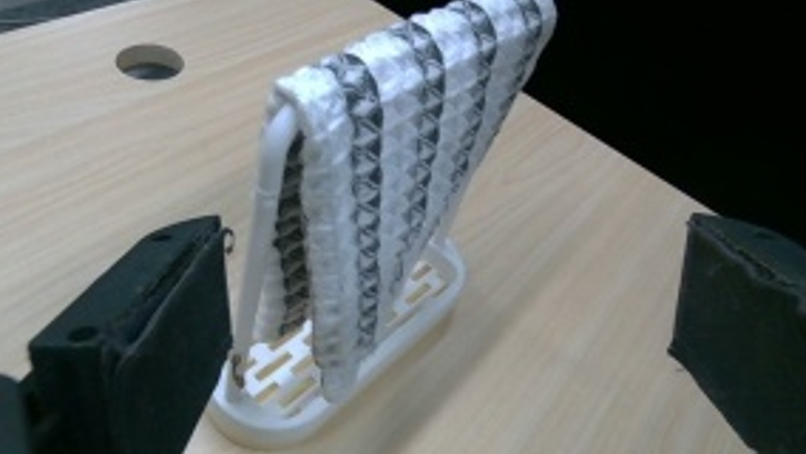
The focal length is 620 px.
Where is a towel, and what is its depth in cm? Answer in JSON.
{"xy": [398, 100], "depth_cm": 18.7}
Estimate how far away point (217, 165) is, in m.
0.41
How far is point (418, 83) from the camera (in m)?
0.19
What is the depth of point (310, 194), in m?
0.18
